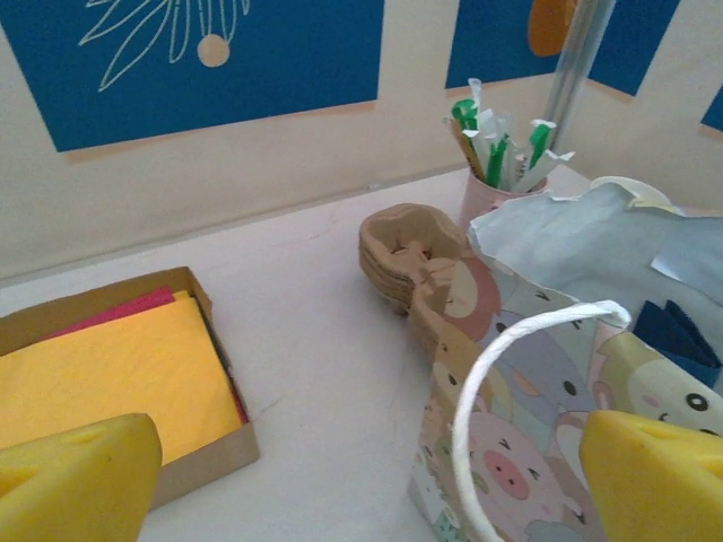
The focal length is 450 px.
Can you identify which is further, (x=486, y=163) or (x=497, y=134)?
(x=486, y=163)

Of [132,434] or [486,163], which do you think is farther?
[486,163]

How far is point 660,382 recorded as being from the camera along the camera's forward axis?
0.14 metres

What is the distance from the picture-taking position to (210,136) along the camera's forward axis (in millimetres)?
566

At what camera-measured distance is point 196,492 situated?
13.78 inches

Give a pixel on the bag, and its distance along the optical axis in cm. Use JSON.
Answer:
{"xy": [531, 384], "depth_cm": 18.6}

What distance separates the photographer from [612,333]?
0.15 metres

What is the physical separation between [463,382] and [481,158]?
0.32m

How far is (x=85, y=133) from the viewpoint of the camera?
493 millimetres

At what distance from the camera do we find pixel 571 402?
17.0 cm

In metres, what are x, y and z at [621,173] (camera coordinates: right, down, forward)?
(0.462, -0.173, 0.785)

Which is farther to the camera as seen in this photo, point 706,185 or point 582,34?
point 582,34

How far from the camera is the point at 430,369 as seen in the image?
45.1cm

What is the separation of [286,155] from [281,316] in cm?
26.0

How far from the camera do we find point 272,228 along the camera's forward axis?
2.023ft

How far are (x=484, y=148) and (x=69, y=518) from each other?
460 millimetres

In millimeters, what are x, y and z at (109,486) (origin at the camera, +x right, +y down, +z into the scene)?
(-45, 38, 78)

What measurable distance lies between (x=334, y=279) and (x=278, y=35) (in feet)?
0.99
